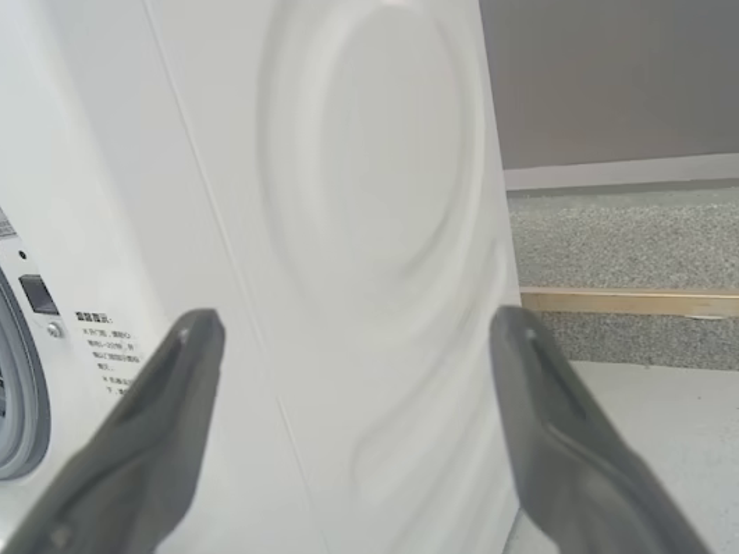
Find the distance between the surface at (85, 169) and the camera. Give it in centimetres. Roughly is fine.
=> 26 cm
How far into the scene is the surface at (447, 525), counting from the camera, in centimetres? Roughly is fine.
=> 56 cm
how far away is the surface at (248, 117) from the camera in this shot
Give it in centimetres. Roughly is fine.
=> 32 cm
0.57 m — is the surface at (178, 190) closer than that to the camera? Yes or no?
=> yes
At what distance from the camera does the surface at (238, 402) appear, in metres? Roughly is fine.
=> 0.33 m
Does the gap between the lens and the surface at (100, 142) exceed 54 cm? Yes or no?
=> no
